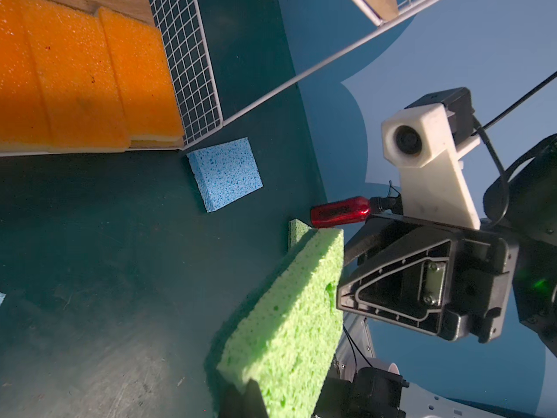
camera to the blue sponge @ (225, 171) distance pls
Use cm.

40.5 cm

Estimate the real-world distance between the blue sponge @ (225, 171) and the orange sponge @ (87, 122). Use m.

0.190 m

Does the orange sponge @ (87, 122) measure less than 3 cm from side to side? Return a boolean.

False

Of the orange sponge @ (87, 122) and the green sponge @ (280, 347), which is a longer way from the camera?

The orange sponge

